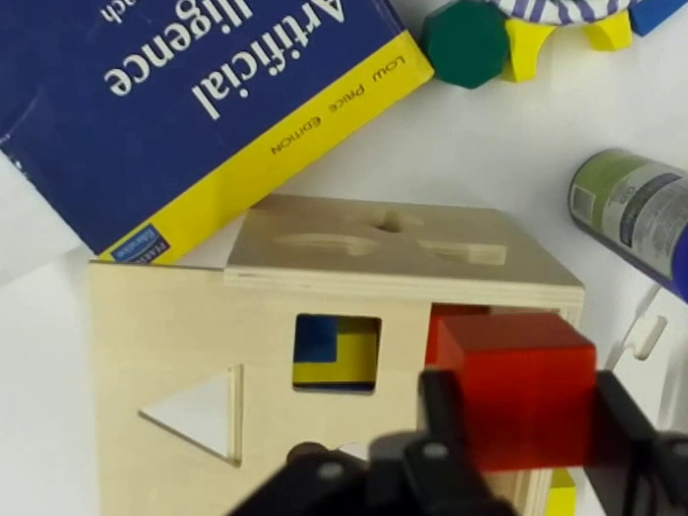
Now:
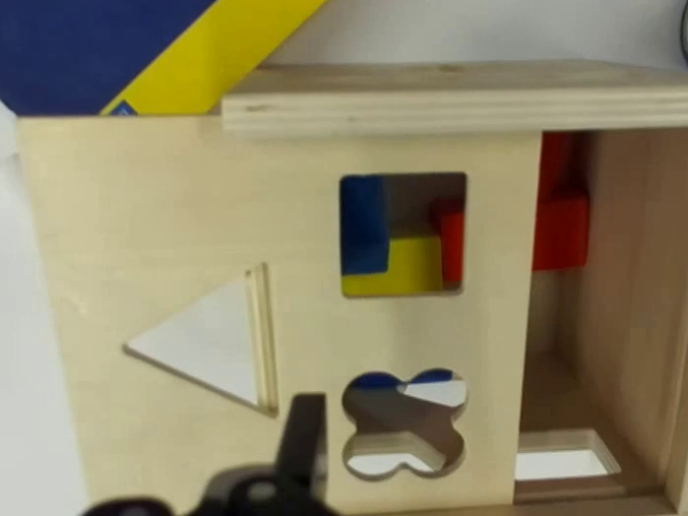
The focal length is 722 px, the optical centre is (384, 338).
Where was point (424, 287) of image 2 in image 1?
[360, 371]
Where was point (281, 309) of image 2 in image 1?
[250, 396]
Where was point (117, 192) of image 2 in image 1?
[148, 312]
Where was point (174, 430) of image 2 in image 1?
[167, 471]
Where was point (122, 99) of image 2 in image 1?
[149, 223]
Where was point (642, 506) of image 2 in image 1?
out of view
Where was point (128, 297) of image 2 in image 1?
[146, 379]
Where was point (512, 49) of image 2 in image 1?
[442, 199]
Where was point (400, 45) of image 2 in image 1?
[358, 189]
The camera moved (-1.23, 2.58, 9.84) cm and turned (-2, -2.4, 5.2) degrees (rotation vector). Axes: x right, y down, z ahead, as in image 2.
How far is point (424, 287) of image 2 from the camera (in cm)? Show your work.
Same point in image 1: (360, 371)
Lens distortion: small
With the camera's turn undone = (360, 371) rotated by (2, 2.4, -5.2) degrees = (392, 346)
Shift in y = 346 − 287 = 59 px
Pixels from centre = 346 − 338 = 8 px
Depth = (focal length × move down − pixels from centre × move ahead) ÷ shift = (722 × 2.58 − 8 × 9.84) ÷ 59 = (1862.76 − 78.72) ÷ 59 = 1784.04 ÷ 59 = 30.2 cm
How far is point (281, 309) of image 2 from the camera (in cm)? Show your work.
Same point in image 1: (250, 396)
Lens distortion: small
With the camera's turn undone = (250, 396) rotated by (2, 2.4, -5.2) degrees = (286, 381)
Shift in y = 381 − 309 = 72 px
Pixels from centre = 381 − 338 = 43 px
Depth = (focal length × move down − pixels from centre × move ahead) ÷ shift = (722 × 2.58 − 43 × 9.84) ÷ 72 = (1862.76 − 423.12) ÷ 72 = 1439.64 ÷ 72 = 20.0 cm
